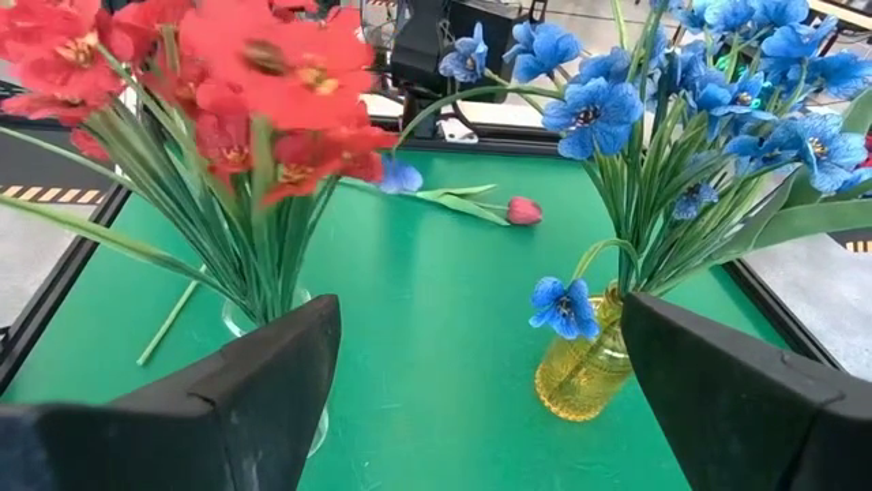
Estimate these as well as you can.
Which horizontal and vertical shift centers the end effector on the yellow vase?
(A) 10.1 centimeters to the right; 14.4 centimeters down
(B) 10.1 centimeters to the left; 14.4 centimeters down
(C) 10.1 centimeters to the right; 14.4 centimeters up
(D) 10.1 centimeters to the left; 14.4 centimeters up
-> (A) 10.1 centimeters to the right; 14.4 centimeters down
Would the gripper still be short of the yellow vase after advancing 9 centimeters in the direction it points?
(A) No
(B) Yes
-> (B) Yes
